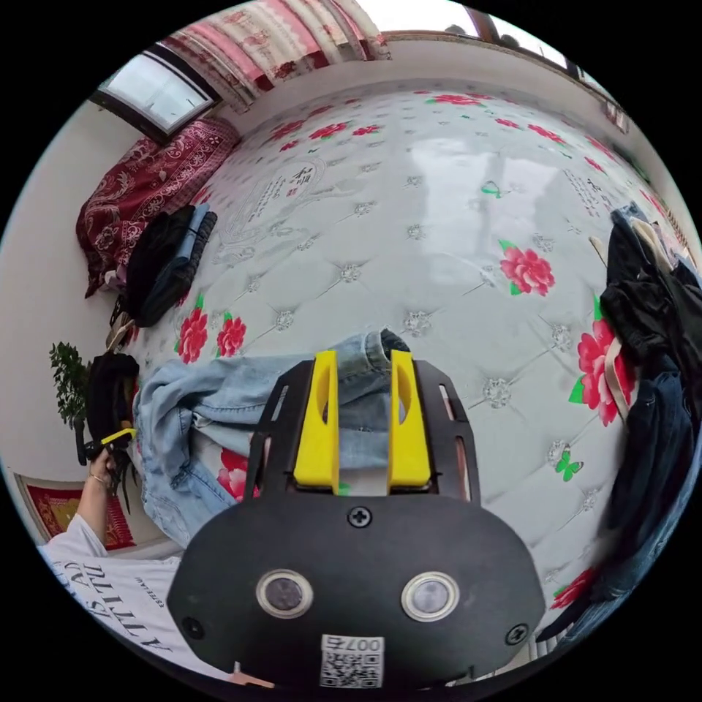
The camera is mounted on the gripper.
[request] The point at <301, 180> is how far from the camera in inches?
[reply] Roughly 17.2 in.
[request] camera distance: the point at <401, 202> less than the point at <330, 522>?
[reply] No.
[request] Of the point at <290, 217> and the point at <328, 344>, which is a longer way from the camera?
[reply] The point at <290, 217>.
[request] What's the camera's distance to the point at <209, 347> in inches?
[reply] Roughly 15.8 in.
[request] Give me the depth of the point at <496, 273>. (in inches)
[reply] Roughly 9.4 in.
